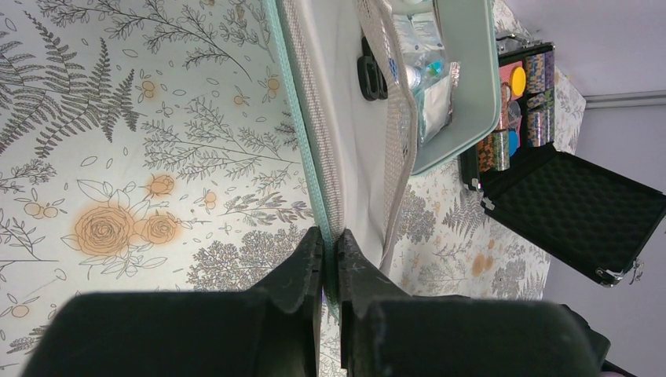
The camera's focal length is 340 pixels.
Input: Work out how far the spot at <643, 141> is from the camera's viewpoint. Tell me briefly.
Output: From where the picture was taken, the spot at <643, 141> is about 81.0 cm away.
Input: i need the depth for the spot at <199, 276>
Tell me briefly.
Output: Looking through the camera, the spot at <199, 276> is about 32.7 cm away.
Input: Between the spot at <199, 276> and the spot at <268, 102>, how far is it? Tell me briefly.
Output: A string stretched from the spot at <268, 102> to the spot at <199, 276> would measure 18.6 cm.
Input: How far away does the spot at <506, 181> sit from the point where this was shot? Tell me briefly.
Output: From the lens, the spot at <506, 181> is about 59.3 cm away.
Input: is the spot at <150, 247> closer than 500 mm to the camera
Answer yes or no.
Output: Yes
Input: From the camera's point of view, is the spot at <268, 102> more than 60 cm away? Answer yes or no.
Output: No
